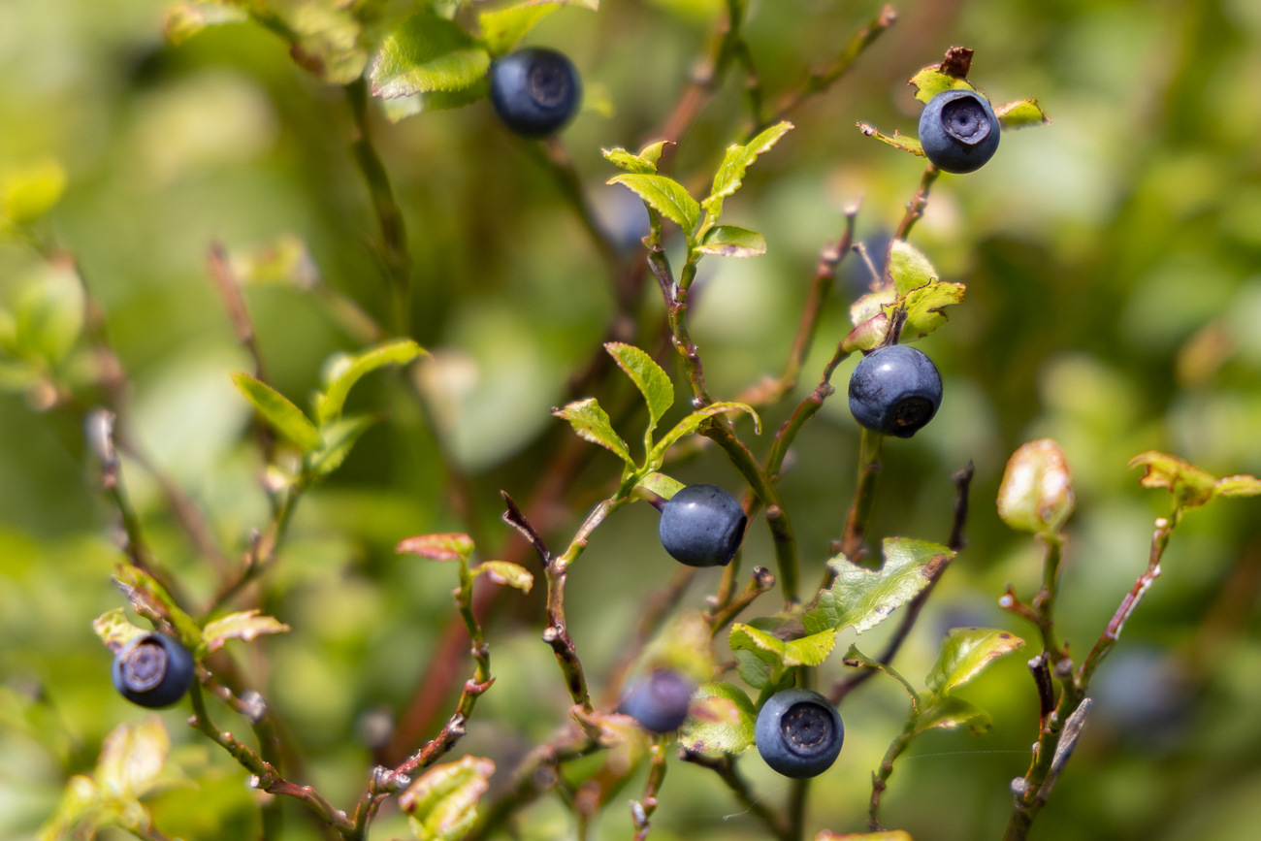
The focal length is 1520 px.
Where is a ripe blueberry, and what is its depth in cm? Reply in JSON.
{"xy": [799, 732], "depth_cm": 13.0}
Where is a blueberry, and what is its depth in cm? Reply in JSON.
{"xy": [895, 391], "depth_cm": 12.6}
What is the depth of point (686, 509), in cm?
12.9
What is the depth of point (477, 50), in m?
0.151
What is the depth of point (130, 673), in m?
0.132
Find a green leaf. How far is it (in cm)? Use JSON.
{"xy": [877, 585], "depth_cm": 13.3}
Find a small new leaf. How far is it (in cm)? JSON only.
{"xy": [969, 656], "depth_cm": 13.4}
